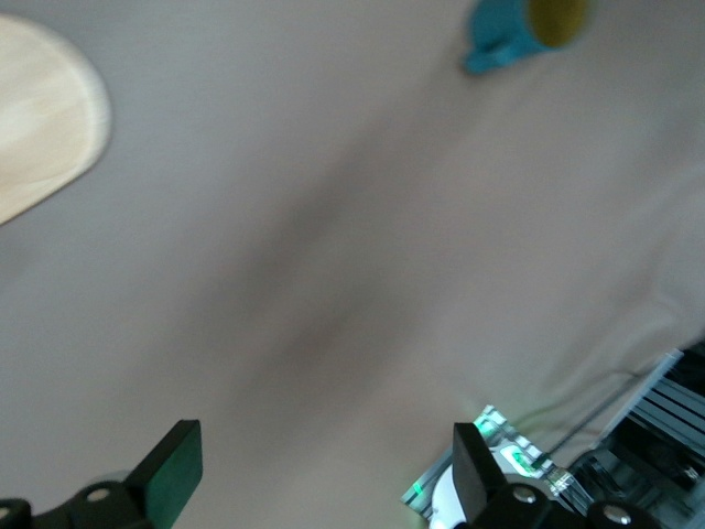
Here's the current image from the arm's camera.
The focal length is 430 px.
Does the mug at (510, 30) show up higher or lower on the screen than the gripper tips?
Higher.
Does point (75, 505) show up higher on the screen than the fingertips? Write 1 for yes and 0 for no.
0.
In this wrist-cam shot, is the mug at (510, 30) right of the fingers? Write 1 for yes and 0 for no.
1
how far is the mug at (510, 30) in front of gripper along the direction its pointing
26.8 cm forward.
